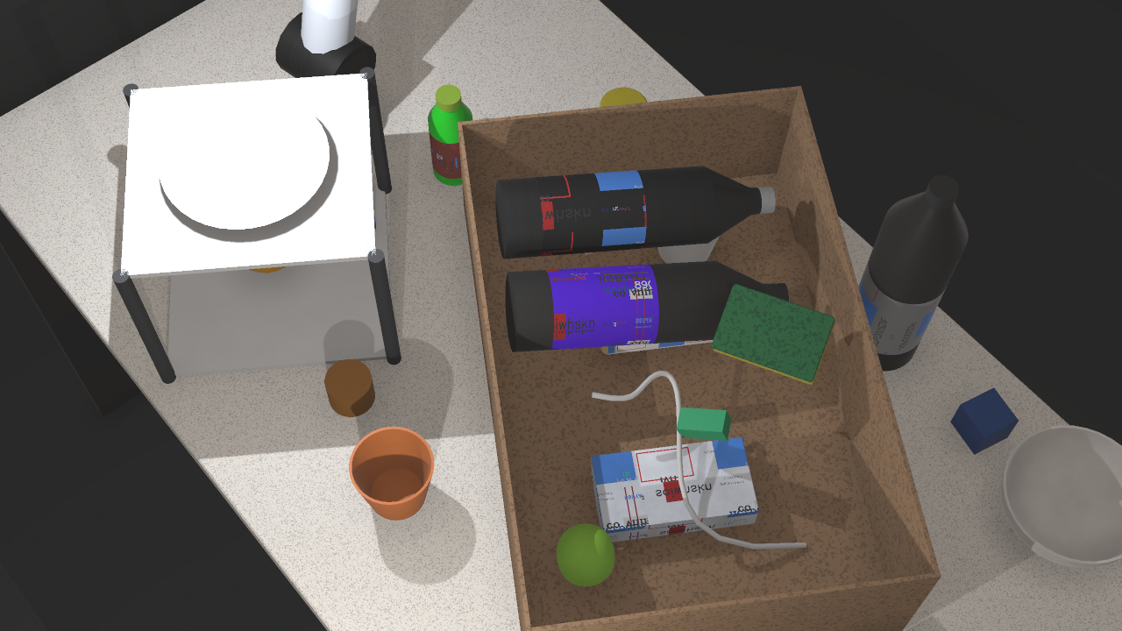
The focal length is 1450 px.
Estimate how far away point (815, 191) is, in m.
1.659
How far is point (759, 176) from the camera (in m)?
1.825
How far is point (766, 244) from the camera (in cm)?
177.5
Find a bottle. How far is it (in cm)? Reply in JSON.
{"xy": [912, 269], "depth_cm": 150.3}
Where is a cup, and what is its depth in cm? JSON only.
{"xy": [393, 471], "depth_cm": 161.6}
